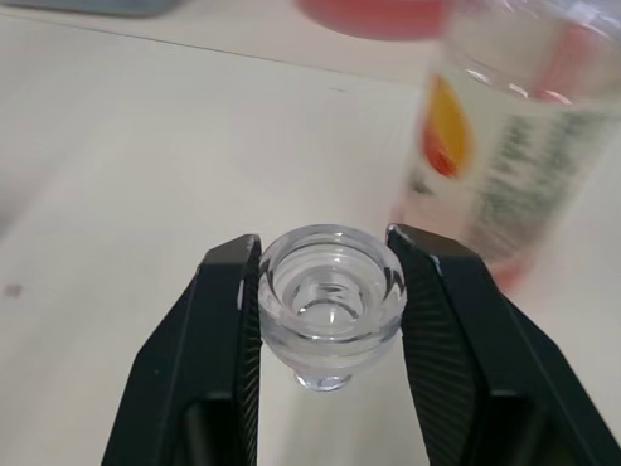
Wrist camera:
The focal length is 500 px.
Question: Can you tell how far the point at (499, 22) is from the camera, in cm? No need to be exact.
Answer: approximately 14 cm

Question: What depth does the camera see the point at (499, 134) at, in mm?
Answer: approximately 154 mm

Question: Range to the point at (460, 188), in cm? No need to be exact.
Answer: approximately 17 cm

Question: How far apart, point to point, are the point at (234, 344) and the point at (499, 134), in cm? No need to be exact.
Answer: approximately 12 cm

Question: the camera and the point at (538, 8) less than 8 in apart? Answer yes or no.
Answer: yes

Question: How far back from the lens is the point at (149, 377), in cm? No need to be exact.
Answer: approximately 6 cm

